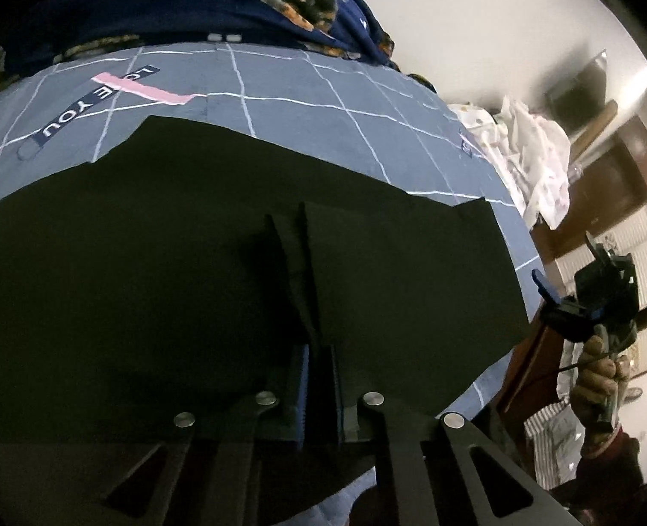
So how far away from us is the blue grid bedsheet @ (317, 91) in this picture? about 26.7 centimeters
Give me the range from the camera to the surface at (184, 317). about 10.2 centimeters
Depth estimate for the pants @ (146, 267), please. about 10.0 centimeters
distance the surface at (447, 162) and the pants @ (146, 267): about 40.1 centimeters
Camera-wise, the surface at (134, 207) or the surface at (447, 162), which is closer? the surface at (134, 207)
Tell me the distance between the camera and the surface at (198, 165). about 13.2 centimeters
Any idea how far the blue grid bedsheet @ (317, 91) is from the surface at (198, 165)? about 21.0 centimeters
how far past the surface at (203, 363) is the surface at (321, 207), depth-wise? about 6.1 centimeters
